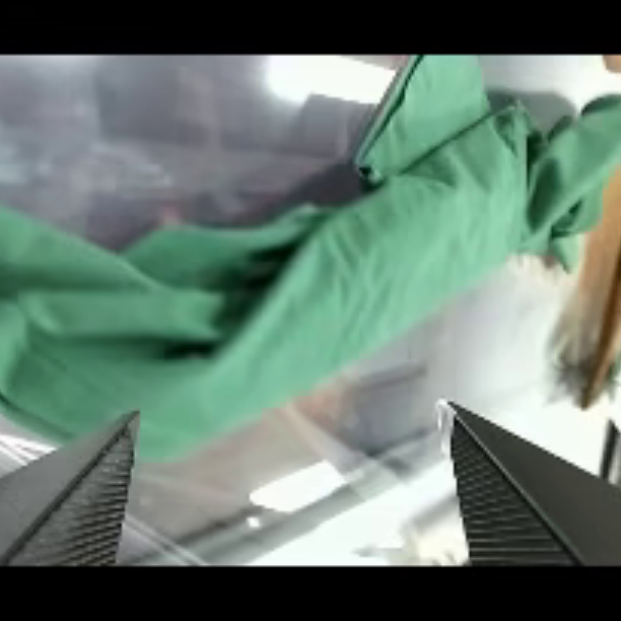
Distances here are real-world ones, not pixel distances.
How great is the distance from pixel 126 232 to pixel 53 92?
2.73 inches

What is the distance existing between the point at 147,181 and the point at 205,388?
4.49 inches

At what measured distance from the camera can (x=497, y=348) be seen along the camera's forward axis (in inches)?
28.19

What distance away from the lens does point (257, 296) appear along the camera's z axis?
16.21 inches

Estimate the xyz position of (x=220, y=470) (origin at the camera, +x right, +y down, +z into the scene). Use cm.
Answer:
(-5.4, 9.6, 43.6)

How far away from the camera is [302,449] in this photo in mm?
498

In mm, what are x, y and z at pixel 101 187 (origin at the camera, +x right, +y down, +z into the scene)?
(-91, -54, 319)

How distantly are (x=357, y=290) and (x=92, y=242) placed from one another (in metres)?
0.195

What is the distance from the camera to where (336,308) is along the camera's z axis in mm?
456

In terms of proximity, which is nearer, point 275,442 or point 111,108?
point 111,108

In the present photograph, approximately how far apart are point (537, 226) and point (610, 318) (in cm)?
34.4

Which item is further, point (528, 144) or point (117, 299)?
point (528, 144)

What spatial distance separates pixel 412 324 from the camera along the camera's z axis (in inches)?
22.16

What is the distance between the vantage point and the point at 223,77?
357mm

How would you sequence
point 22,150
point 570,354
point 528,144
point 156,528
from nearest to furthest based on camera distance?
point 22,150 → point 156,528 → point 528,144 → point 570,354

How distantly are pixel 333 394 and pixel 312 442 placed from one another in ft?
0.120

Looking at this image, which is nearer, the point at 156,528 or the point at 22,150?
the point at 22,150

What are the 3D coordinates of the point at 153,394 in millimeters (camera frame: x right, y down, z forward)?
(-78, 42, 360)

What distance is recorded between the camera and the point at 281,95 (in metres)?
0.391

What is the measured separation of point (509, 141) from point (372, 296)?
0.640ft

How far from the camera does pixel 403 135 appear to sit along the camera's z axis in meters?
0.486

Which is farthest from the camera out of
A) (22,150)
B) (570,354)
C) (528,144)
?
(570,354)

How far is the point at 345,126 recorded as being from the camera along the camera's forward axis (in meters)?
0.442
